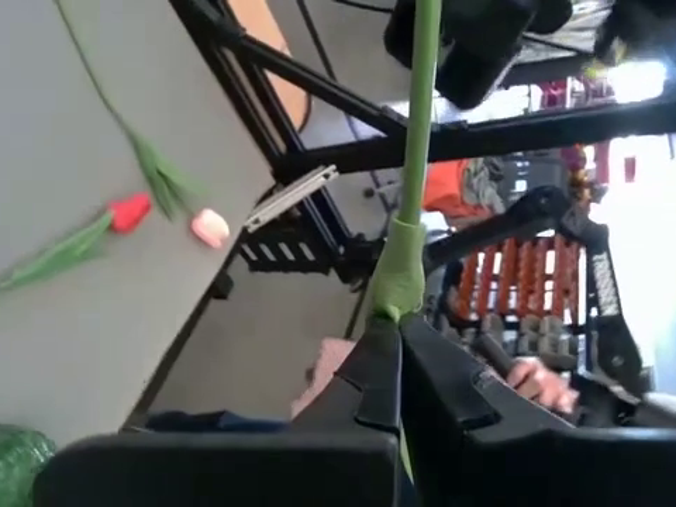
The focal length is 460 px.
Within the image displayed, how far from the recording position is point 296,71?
56.0 centimetres

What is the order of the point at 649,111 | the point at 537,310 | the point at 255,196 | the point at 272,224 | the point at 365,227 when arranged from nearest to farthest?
the point at 649,111 → the point at 255,196 → the point at 272,224 → the point at 365,227 → the point at 537,310

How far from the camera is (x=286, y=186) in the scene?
689 mm

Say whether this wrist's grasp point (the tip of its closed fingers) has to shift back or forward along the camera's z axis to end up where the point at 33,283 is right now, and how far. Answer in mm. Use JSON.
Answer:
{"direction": "forward", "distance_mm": 290}

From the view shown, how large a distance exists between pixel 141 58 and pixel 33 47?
108 mm

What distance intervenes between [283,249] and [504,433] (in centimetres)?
77.7

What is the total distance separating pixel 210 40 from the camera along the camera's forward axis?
1.804 feet

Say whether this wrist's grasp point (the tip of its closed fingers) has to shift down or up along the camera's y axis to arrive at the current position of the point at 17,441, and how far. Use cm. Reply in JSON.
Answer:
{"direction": "down", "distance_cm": 12.1}

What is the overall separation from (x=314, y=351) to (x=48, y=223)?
1903 mm

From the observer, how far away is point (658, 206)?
12.122ft

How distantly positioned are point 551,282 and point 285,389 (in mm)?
2511

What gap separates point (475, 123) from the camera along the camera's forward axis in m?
0.56

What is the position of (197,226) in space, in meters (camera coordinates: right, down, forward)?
(-0.165, -0.032, 0.542)

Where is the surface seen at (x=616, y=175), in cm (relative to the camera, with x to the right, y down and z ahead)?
(244.6, -68.8, 391.3)

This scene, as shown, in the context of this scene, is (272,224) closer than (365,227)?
Yes

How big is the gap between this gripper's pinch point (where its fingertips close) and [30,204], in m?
0.40

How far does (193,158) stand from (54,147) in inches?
6.30

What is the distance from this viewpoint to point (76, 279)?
16.95 inches

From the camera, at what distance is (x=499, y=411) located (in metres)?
0.06

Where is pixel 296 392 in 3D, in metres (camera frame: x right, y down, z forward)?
(-0.192, 0.643, 2.112)

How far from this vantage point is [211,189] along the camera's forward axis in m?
0.57

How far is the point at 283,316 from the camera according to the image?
2017mm

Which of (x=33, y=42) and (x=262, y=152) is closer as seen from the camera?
(x=33, y=42)

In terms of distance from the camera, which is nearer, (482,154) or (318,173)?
(482,154)

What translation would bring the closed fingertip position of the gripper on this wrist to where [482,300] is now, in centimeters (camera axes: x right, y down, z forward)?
(116.0, 36.3, 355.4)

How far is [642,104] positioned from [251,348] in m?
1.60

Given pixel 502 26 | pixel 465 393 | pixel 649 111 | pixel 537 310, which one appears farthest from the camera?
pixel 537 310
